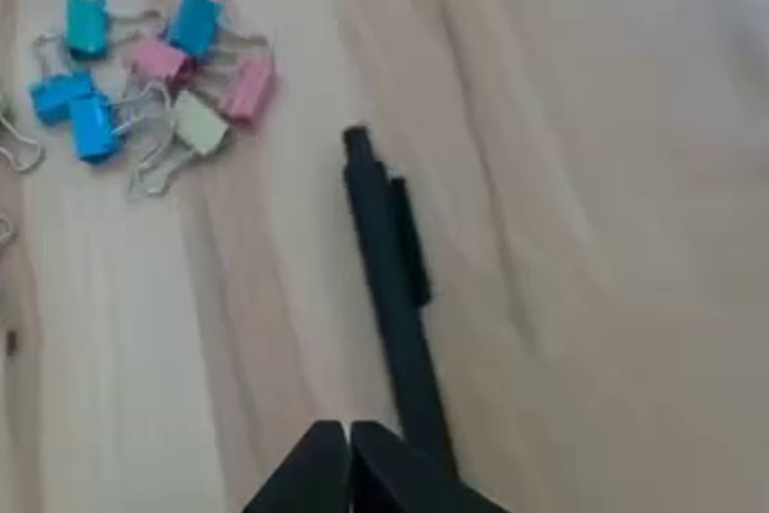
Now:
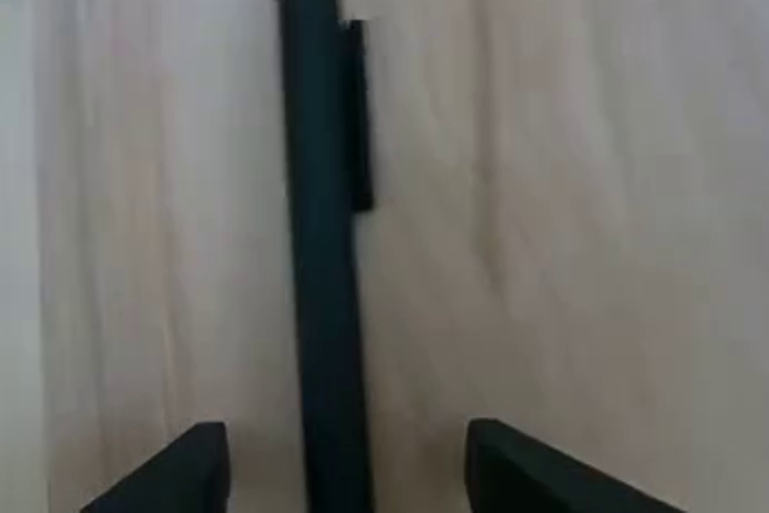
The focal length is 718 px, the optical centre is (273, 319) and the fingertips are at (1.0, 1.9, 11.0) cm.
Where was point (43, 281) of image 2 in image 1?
[210, 390]
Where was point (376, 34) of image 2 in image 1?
[415, 185]
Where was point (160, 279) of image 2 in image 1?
[295, 381]
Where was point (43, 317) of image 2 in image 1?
[213, 416]
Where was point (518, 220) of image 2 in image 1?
[537, 298]
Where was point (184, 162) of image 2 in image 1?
[295, 291]
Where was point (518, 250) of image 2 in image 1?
[542, 321]
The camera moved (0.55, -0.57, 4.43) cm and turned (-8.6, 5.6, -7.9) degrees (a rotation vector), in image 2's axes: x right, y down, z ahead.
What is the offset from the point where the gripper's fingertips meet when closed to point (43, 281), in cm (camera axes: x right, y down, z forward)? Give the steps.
In image 1: (210, 390)
Lens distortion: small
Without the rotation = (210, 390) rotated by (8.6, -5.6, 7.9) degrees = (137, 268)
Parallax in x = 137 - 43 = 94 px
Pixels from centre = 137 - 273 = -136 px
Depth = (focal length · move right - pixels from centre · move ahead) / parallax = (718 · 0.55 - (-136) · 4.43) / 94 = (394.9 - (-602.48)) / 94 = 997.38 / 94 = 10.6 cm
Right of the camera = (x - centre x) · depth / focal length = (43 - 273) · 10.6 / 718 = -3.4 cm
Down from the camera = (y - centre y) · depth / focal length = (281 - 319) · 10.6 / 718 = -0.6 cm
Offset = (right, down, depth) - fingertips = (-3.4, -0.6, 10.6) - (1.0, 1.9, 11.0) = (-4.4, -2.5, -0.4) cm
Between the fingers? no
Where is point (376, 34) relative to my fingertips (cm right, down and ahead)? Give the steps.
In image 1: (415, 185)
Lens distortion: small
Without the rotation = (415, 185) rotated by (8.6, -5.6, 7.9) degrees = (372, 90)
Parallax in y = 90 - 34 = 56 px
Pixels from centre = 90 - 319 = -229 px
Depth = (focal length · move down - pixels from centre · move ahead) / parallax = (718 · (-0.57) - (-229) · 4.43) / 56 = (-409.26 - (-1014.47)) / 56 = 605.21 / 56 = 10.8 cm
Right of the camera = (x - centre x) · depth / focal length = (376 - 273) · 10.8 / 718 = 1.5 cm
Down from the camera = (y - centre y) · depth / focal length = (34 - 319) · 10.8 / 718 = -4.3 cm
Offset = (right, down, depth) - fingertips = (1.5, -4.3, 10.8) - (1.0, 1.9, 11.0) = (0.5, -6.2, -0.2) cm
Between the fingers? no
